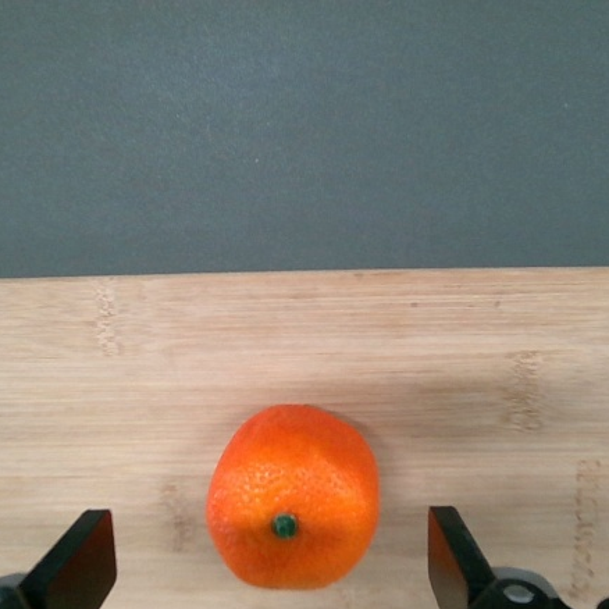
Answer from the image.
The orange at column 292, row 492 is how far from the camera? Answer in a sentence.
That's 19.0 cm.
How much is the width of the orange at column 292, row 492? Answer in a sentence.
It's about 6.6 cm across.
